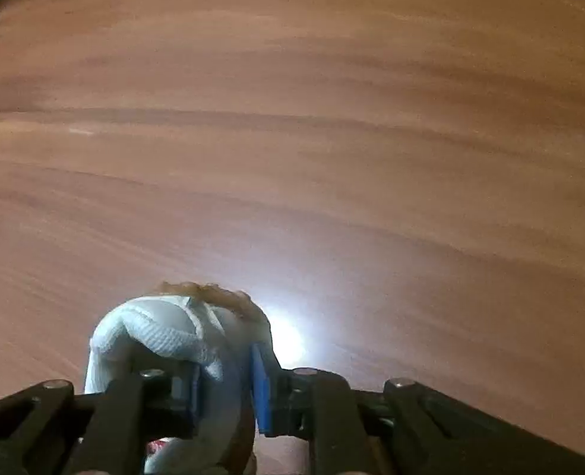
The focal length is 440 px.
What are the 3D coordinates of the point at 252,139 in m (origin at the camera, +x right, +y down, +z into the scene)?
(-0.037, -0.094, 0.416)

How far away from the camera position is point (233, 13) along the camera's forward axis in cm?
51.9

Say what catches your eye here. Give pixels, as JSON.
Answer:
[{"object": "white sneaker", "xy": [180, 337]}]

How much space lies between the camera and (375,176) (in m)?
0.36

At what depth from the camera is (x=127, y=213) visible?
42.2 centimetres

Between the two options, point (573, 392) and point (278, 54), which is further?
point (278, 54)

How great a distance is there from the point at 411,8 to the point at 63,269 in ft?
1.56

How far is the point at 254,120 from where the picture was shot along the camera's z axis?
0.42m

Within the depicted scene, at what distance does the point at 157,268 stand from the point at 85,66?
39.2 cm

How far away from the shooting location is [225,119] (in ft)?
1.43

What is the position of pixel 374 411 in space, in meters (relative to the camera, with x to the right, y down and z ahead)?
(0.018, 0.036, 0.086)

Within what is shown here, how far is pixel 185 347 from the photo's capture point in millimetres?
107

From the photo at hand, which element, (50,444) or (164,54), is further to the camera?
(164,54)

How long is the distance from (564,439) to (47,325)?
0.47m

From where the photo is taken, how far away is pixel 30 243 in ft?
1.47

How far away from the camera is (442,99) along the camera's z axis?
377mm

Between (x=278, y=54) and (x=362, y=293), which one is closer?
(x=362, y=293)

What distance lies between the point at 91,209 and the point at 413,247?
0.33 metres
